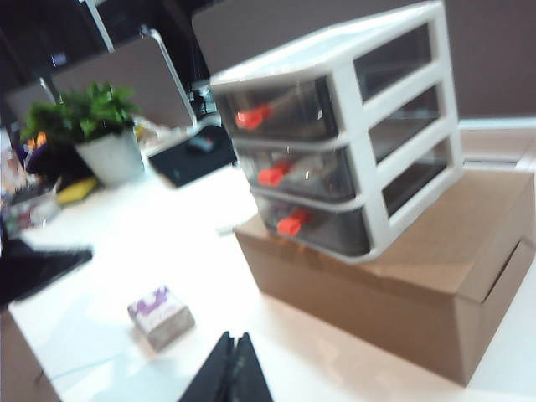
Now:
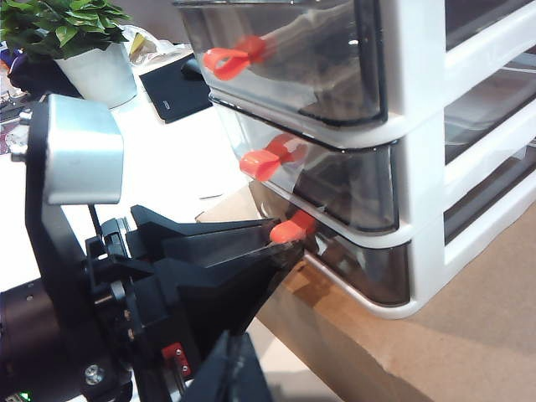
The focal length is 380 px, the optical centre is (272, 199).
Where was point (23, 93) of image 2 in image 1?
[39, 179]
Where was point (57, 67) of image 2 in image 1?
[76, 153]
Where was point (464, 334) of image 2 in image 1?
[416, 251]
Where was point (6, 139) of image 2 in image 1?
[31, 217]
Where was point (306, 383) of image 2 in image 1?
[324, 334]
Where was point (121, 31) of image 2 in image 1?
[133, 120]
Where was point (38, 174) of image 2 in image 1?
moved
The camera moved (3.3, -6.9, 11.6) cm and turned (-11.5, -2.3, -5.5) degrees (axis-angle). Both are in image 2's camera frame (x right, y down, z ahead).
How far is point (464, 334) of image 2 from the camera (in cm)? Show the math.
Match in image 1: (416, 251)
Lens distortion: small
With the camera's turn undone = (416, 251) rotated by (11.5, 2.3, 5.5) degrees = (430, 189)
Disparity in y = 189 − 334 = -145 px
Pixels from centre = 189 − 199 = -10 px
Depth = (focal length × move down − pixels from centre × move ahead) ÷ disparity = (380 × (-6.9) − (-10) × 11.6) ÷ (-145) = (-2622 − (-116)) ÷ (-145) = -2506 ÷ (-145) = 17.3 cm
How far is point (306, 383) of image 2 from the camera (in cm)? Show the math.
Match in image 1: (324, 334)
Lens distortion: small
With the camera's turn undone = (324, 334) rotated by (11.5, 2.3, 5.5) degrees = (328, 258)
Disparity in y = 258 − 383 = -125 px
Pixels from centre = 258 − 199 = 59 px
Depth = (focal length × move down − pixels from centre × move ahead) ÷ disparity = (380 × (-6.9) − 59 × 11.6) ÷ (-125) = (-2622 − 684.4) ÷ (-125) = -3306.4 ÷ (-125) = 26.5 cm
